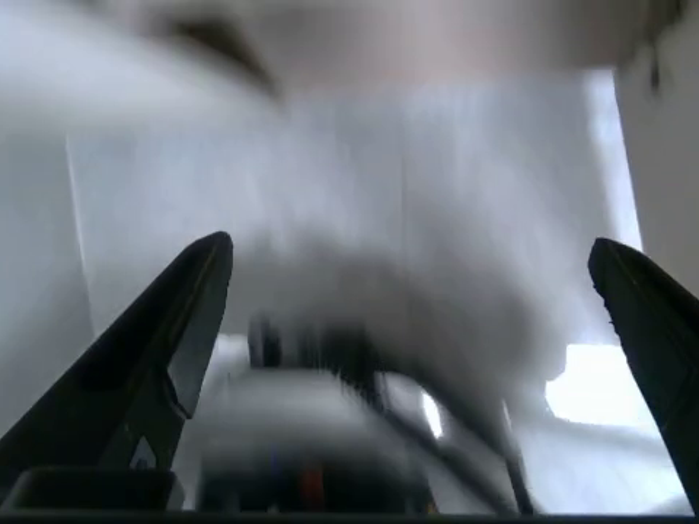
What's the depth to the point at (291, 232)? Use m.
0.744
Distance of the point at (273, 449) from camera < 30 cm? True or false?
false
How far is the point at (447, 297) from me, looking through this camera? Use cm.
70.7
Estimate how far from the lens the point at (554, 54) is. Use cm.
52.2
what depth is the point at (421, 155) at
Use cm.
67.3
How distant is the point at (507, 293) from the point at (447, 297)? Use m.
0.087
